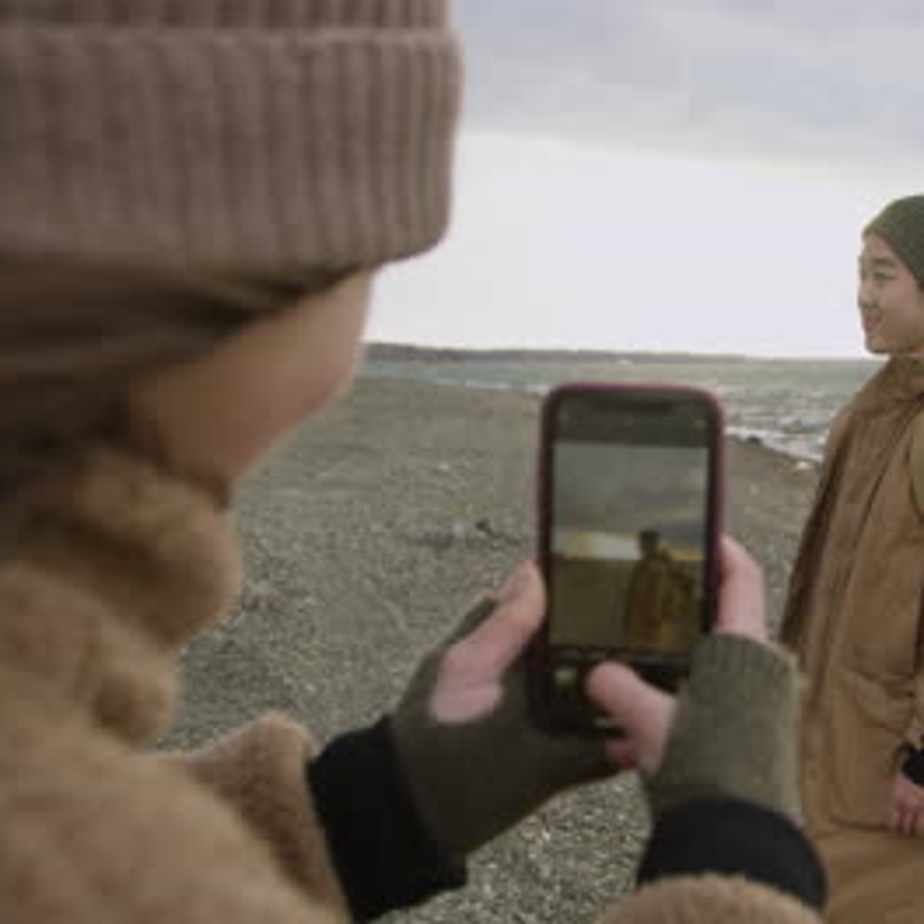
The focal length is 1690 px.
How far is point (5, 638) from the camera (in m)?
0.508
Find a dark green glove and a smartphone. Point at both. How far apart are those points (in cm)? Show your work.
Dark green glove: at (484, 757), depth: about 69.5 cm
Smartphone: at (624, 540), depth: about 73.5 cm
Difference in the image plane: about 10.4 cm
Depth difference = 73.5 - 69.5 = 4.0 cm
Total distance = sqrt(difference in the image plane^2 + depth difference^2) = sqrt(10.4^2 + 4.0^2) = 11.1 cm
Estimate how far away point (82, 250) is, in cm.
51.8
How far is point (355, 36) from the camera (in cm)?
55.6
